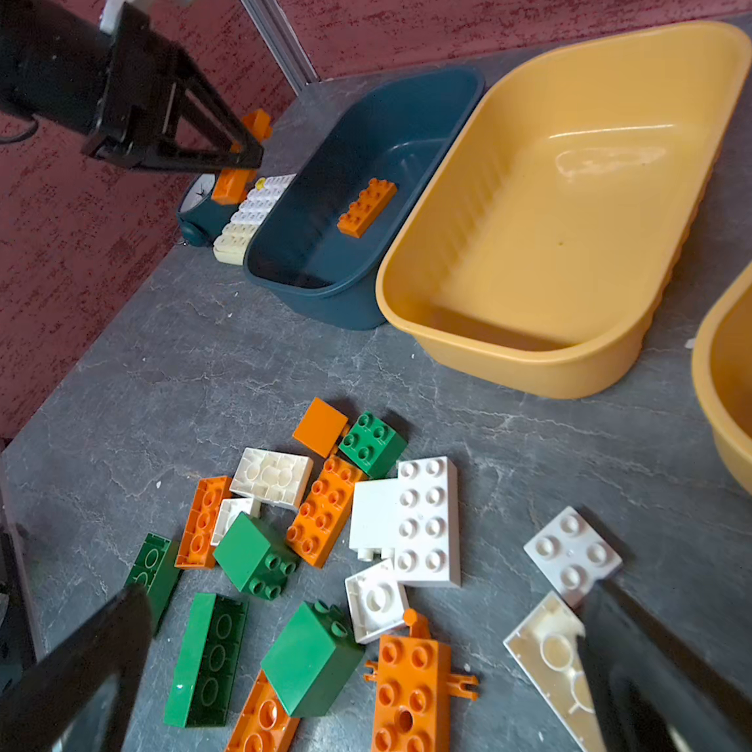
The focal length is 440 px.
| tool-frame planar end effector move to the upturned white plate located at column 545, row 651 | 80 millimeters right, 102 millimeters down |
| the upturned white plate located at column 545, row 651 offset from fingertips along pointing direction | 57 millimeters |
